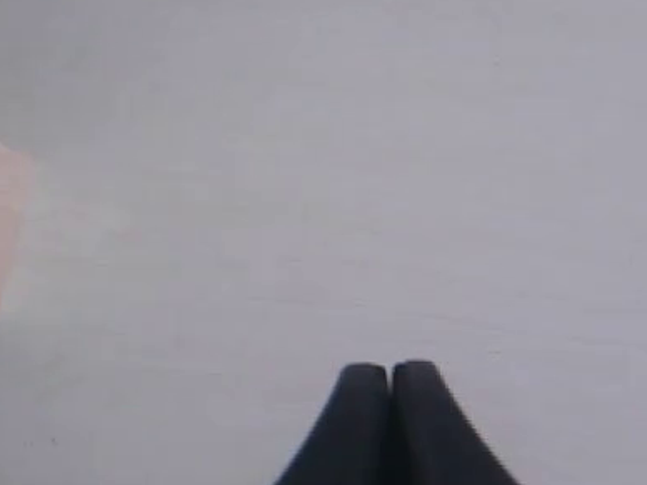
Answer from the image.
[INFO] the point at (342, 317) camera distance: 14.6 inches
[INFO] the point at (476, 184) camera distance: 14.7 inches
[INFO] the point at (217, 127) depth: 15.8 inches
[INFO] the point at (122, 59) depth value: 16.6 inches
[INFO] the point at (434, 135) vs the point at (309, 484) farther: the point at (434, 135)
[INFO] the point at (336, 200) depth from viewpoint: 15.1 inches
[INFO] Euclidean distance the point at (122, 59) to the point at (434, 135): 6.5 inches
